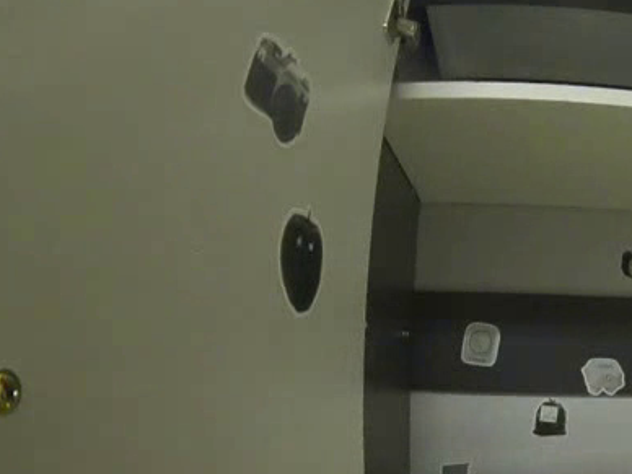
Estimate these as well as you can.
how far behind the surface at (266, 316), depth-wise, is the surface at (316, 251)? Tell me briefly.
About 4.5 centimetres further away.
how far behind the surface at (147, 119), depth-wise, is the surface at (455, 427)? Tell me briefly.
About 38.0 centimetres further away.
how far behind the surface at (603, 8), depth-wise, is the surface at (526, 290)? Tell me briefly.
About 10.7 centimetres further away.
Along the viewing direction, how far away is the surface at (351, 170)? Tell me briefly.
Estimated at 26.6 centimetres.
